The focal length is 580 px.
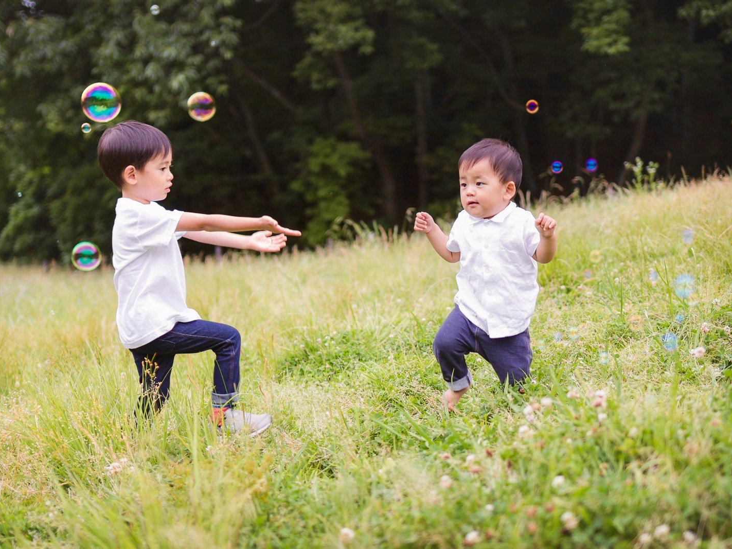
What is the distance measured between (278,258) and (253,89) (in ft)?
34.2

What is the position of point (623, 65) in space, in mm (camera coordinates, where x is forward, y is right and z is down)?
(13250, 5836, -4745)

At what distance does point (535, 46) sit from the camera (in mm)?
15231

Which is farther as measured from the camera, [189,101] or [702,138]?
[702,138]

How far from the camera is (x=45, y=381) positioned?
135 inches

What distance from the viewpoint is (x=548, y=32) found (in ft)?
52.3

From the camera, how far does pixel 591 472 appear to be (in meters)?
1.93

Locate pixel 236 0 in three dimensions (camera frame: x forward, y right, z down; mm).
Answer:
(13010, -2935, -6203)

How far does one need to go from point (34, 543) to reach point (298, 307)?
115 inches

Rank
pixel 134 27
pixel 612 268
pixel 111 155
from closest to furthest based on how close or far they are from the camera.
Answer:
1. pixel 111 155
2. pixel 612 268
3. pixel 134 27

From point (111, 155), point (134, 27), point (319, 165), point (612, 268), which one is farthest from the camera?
point (319, 165)

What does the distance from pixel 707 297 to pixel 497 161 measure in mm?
1853

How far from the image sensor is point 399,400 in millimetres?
3158

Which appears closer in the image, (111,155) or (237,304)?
(111,155)

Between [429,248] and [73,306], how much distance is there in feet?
12.8

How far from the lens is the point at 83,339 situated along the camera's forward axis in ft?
15.3

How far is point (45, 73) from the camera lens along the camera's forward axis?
12718mm

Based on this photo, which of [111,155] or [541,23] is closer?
[111,155]

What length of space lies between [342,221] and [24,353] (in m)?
11.0

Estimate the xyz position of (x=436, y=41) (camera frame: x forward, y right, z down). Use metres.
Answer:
(15.49, 1.89, -6.22)

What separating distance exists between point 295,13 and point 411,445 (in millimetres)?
12943

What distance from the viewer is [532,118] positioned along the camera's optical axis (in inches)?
698

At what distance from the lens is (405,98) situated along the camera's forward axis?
17.6 metres
